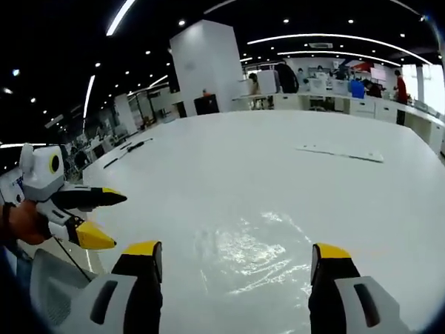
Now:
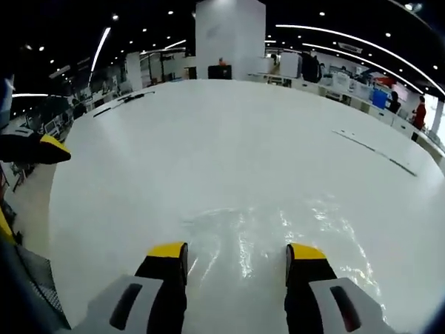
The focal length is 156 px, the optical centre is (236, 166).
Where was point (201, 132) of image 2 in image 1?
[196, 174]
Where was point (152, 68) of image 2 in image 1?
[142, 107]
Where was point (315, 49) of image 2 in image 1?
[290, 56]
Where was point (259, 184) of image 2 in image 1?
[234, 203]
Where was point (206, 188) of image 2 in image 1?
[204, 211]
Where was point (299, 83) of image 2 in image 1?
[280, 97]
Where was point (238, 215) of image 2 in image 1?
[222, 222]
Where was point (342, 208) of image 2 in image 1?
[289, 208]
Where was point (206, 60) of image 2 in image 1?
[190, 94]
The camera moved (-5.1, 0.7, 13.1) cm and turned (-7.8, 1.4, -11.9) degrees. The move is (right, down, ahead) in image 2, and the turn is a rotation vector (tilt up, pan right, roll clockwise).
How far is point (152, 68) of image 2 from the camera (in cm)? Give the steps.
Match in image 1: (142, 107)
Lens distortion: too large to triangulate
Depth by eye ≈ 423.1 cm
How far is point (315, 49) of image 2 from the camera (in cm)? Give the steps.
Match in image 1: (290, 56)
Lens distortion: too large to triangulate
Depth by eye ≈ 428.2 cm
